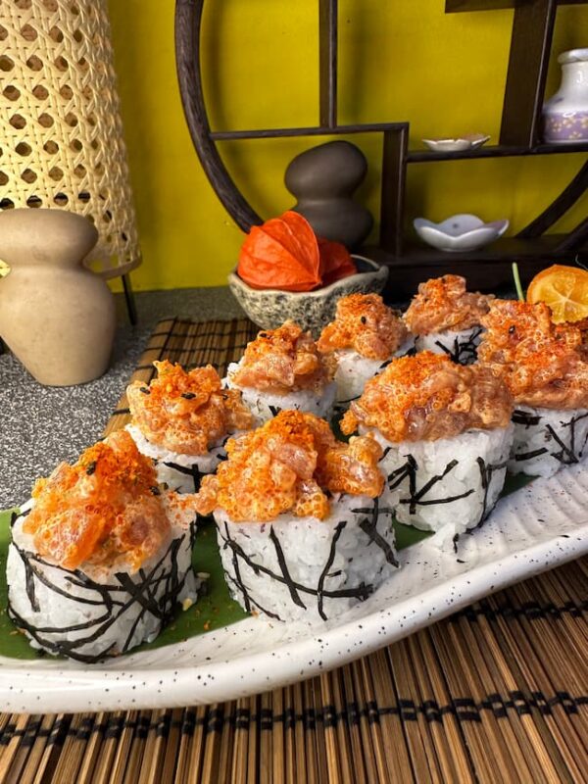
> Estimate the camera's range to the small ceramic bowl at [307, 302]. Give it in cm. A rough figure will do.
39 centimetres
> Camera distance of the sushi roll at [99, 556]? Give it in cm. A rough figure will do.
23 centimetres
> Tell me the distance from the viewpoint to the gray ceramic vase at [331, 191]. Give it in cm. A rough figure will do.
44 centimetres
> Less than 17 centimetres between the lens and the orange flower garnish at [291, 256]?
Nope
> Estimate how far from the lens the point at [122, 38] is. Give it in cm. A rough figure will do.
45 centimetres
> The sushi roll at [99, 556] to the small ceramic bowl at [307, 302], how far? Give it in cm. A rough figure will do.
19 centimetres
> The point at [139, 70] vs the point at [562, 443]: how much deeper into the scene is the first? Give it in cm. A rough figure will do.
16 centimetres
